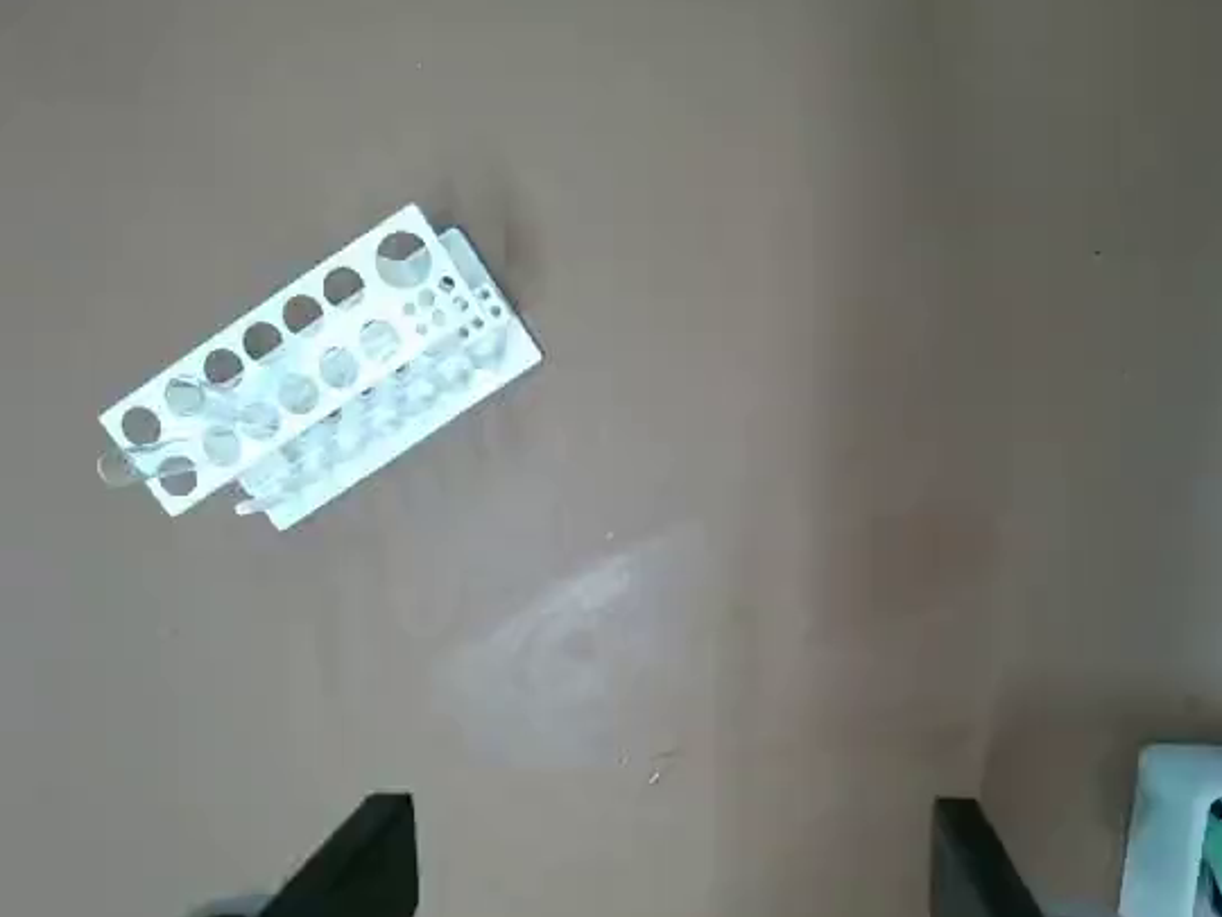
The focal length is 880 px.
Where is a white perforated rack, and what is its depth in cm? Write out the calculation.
Pixel: (397, 333)
Endpoints: (155, 496), (488, 274)
Span in pixels = √((488 − 155)² + (496 − 274)²) = 400 px
Physical span ≈ 23.9 cm
Depth = focal length × physical span ÷ span in pixels = 880 × 23.9 ÷ 400 = 52.6 cm
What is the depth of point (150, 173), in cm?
56.3
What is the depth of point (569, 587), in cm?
61.7
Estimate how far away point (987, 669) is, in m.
0.632
